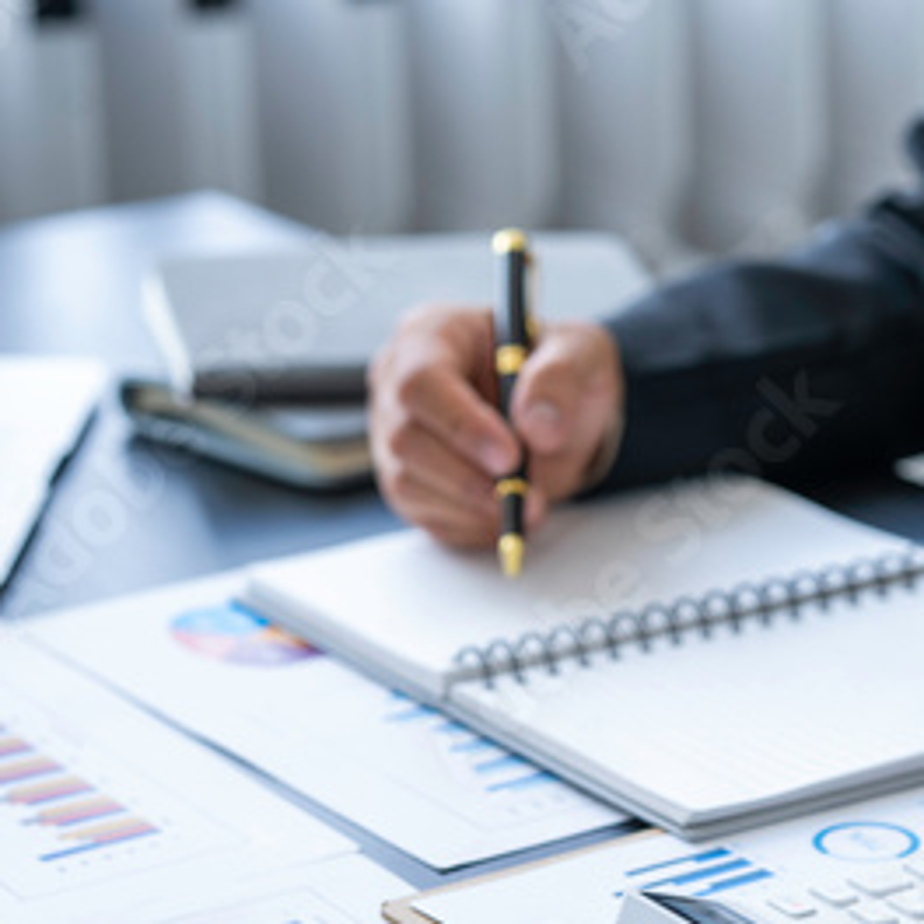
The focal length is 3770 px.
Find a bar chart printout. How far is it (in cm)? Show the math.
Pixel: (316, 722)
Endpoints: (43, 617), (617, 820)
Apparent size = sqrt((617 - 43)^2 + (820 - 617)^2) = 609 px
Physical size: about 21.2 cm
Distance from the camera = focal length * physical size / apparent size = 3770 * 21.2 / 609 = 131.2 cm
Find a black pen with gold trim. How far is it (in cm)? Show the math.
Pixel: (505, 386)
Endpoints: (512, 232), (512, 575)
Apparent size = 575 - 232 = 343 px
Physical size: about 13.6 cm
Distance from the camera = focal length * physical size / apparent size = 3770 * 13.6 / 343 = 149.5 cm
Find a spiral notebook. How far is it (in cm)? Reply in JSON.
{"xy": [708, 649], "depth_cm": 135.8}
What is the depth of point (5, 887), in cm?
119.7
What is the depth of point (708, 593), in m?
1.41
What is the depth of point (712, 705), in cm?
130.5
